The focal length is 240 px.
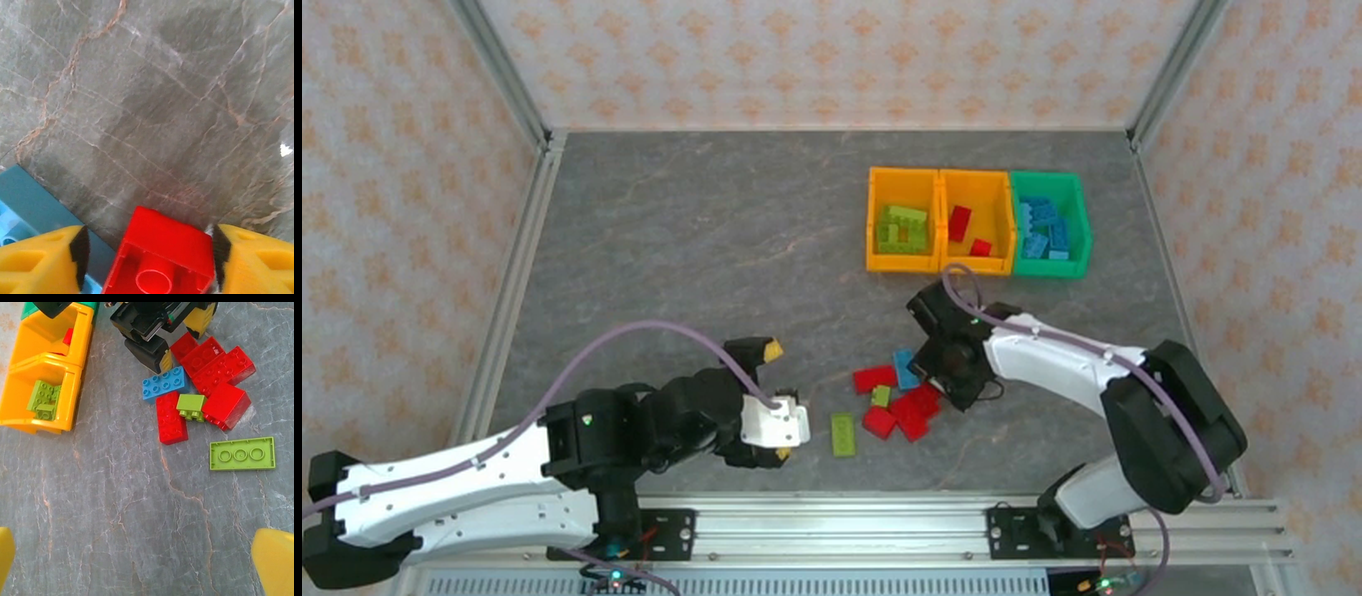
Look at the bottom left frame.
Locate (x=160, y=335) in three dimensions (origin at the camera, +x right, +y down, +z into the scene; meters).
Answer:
(0.021, -0.177, 0.377)

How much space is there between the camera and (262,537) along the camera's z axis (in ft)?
0.297

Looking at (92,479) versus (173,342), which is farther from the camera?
(92,479)

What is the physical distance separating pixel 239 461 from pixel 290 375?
0.105 m

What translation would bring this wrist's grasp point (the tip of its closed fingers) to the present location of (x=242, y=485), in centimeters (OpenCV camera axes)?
(10.7, 0.4, 17.2)

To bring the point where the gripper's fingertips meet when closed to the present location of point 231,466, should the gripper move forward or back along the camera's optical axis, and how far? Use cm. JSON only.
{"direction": "forward", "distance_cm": 17.4}

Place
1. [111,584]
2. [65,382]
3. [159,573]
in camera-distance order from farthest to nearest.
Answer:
[65,382]
[111,584]
[159,573]

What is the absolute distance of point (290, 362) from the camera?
26.8 cm

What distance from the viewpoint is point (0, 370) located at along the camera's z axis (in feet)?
2.155

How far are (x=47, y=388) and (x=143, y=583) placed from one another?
390 mm

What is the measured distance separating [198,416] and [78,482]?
235 millimetres

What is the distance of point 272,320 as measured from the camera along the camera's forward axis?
0.944 ft

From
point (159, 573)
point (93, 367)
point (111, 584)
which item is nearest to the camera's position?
point (159, 573)

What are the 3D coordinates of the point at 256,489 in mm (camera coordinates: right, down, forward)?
(113, 42, 257)

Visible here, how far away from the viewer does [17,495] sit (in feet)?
1.649

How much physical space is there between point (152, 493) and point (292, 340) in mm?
238

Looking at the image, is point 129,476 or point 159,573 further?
point 129,476

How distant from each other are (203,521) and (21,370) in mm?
427

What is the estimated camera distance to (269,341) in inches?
11.20

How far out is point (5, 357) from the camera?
2.196 ft

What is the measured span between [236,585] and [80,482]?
26.9 centimetres

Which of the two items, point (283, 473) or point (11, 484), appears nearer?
point (283, 473)

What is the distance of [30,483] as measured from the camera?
0.486 metres

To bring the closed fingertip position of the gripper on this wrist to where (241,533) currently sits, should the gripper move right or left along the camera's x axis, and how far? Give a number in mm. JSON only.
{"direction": "right", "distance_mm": 103}

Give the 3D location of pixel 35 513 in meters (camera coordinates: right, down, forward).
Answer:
(-0.217, 0.126, 0.454)

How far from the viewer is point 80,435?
43.0 cm

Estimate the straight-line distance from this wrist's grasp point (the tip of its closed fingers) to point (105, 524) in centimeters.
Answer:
27.8
